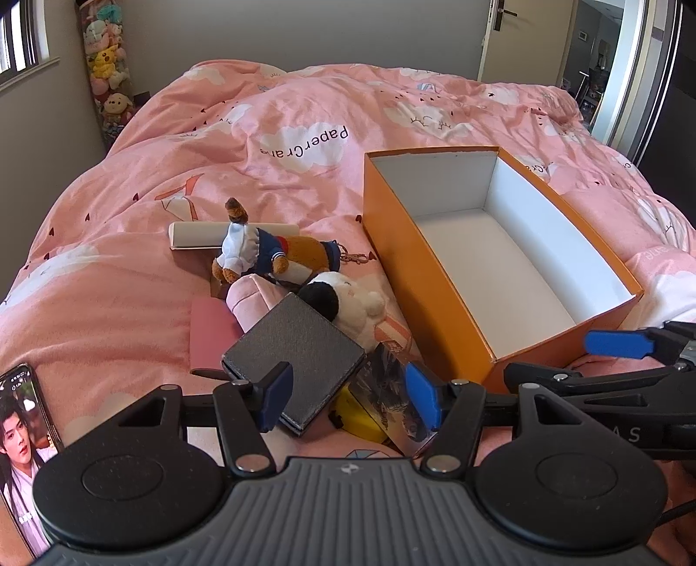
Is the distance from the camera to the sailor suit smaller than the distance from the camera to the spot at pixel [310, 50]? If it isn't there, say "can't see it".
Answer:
yes
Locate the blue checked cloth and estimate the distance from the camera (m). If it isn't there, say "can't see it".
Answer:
can't see it
